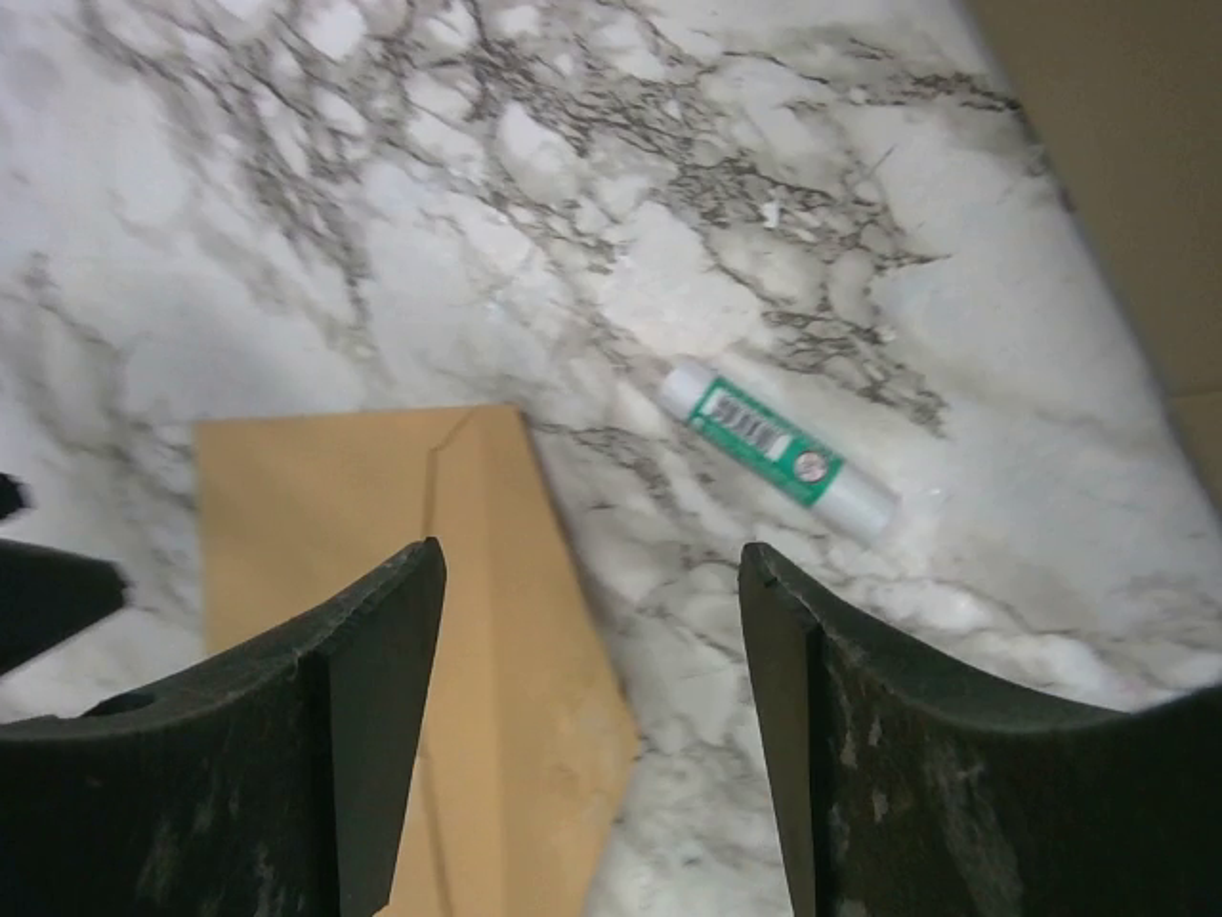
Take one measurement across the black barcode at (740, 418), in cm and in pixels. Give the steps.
Actual span ≈ 2.7 cm
Edges: (710, 398), (784, 449)
Apparent span = √((784 - 710)² + (449 - 398)²) = 90 px
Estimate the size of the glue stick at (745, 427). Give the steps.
Actual span ≈ 8.1 cm
Edges: (670, 375), (886, 525)
Apparent span = √((886 - 670)² + (525 - 375)²) = 263 px
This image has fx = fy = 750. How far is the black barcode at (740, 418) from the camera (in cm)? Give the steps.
Depth = focal length · actual span / apparent span = 750 · 2.7 / 90 = 22.5 cm
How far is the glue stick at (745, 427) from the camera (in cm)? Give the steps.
Depth = focal length · actual span / apparent span = 750 · 8.1 / 263 = 23.1 cm
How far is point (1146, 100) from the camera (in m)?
0.171
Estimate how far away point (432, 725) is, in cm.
26.4
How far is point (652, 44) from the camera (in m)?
0.254
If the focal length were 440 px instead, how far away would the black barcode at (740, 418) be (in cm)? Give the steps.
Depth = focal length · actual span / apparent span = 440 · 2.7 / 90 = 13.2 cm
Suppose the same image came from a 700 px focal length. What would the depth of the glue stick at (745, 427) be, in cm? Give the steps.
Depth = focal length · actual span / apparent span = 700 · 8.1 / 263 = 21.6 cm
